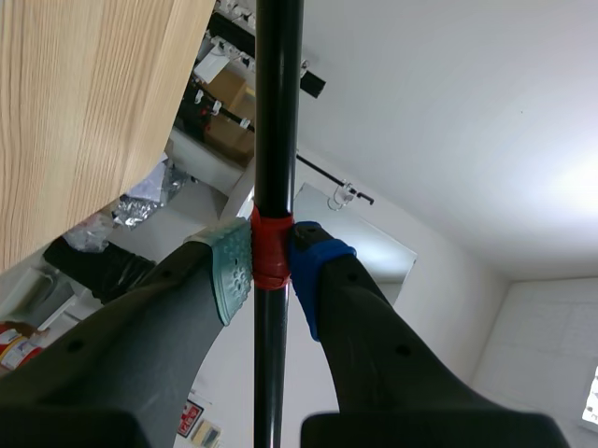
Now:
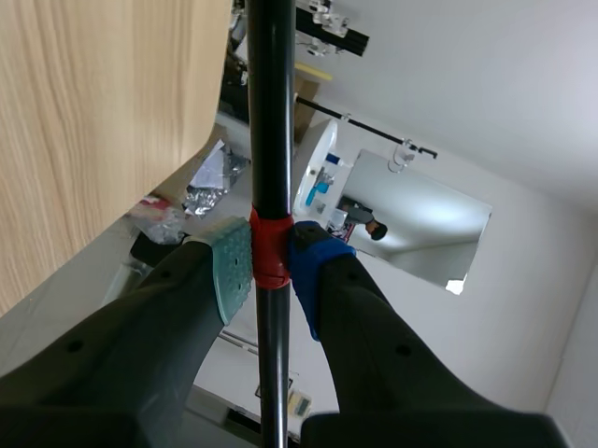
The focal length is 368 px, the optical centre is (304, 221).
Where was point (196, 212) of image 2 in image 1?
[126, 222]
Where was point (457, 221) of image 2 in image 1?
[385, 264]
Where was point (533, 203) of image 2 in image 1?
[452, 256]
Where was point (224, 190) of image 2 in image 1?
[160, 204]
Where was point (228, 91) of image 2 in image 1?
[180, 106]
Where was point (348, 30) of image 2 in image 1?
[307, 72]
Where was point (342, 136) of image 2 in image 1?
hidden
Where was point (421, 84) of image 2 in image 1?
[367, 133]
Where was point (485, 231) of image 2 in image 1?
[409, 275]
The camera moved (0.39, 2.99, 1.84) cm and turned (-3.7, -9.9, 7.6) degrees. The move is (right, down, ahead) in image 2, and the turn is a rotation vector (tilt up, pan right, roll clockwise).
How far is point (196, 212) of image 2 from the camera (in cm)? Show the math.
Match in image 1: (126, 222)
Lens distortion: small
Without the rotation = (126, 222) rotated by (3.7, 9.9, -7.6) degrees = (199, 217)
Parallax in y = 217 - 212 = 5 px, too small to triangulate
Estimated depth ≈ 198.5 cm
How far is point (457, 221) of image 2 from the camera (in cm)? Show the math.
Match in image 1: (385, 264)
Lens distortion: small
Without the rotation = (385, 264) rotated by (3.7, 9.9, -7.6) degrees = (458, 226)
Parallax in y = 226 - 221 = 5 px, too small to triangulate
Estimated depth ≈ 242.5 cm
